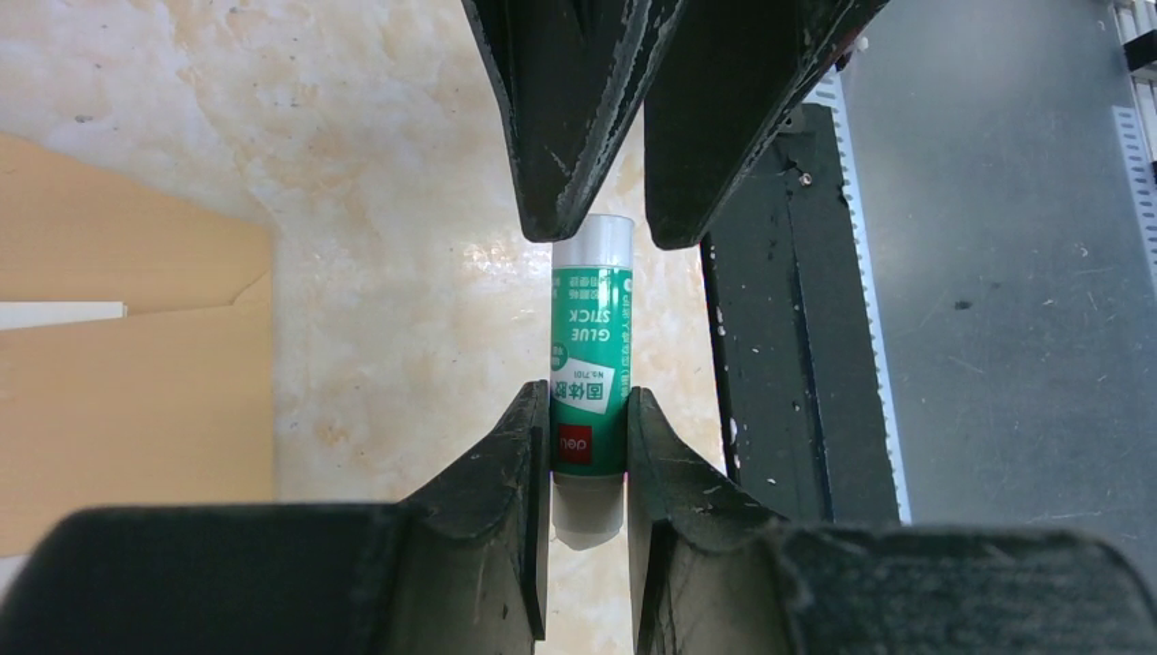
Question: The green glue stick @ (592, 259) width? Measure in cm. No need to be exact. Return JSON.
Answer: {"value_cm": 2}

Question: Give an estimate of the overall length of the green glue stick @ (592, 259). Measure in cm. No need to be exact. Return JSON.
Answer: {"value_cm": 8}

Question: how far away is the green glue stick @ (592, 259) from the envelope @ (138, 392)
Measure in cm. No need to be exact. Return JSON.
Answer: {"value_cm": 22}

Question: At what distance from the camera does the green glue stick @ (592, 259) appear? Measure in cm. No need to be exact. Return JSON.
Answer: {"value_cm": 13}

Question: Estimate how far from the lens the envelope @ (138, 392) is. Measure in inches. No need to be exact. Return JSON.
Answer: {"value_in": 9}

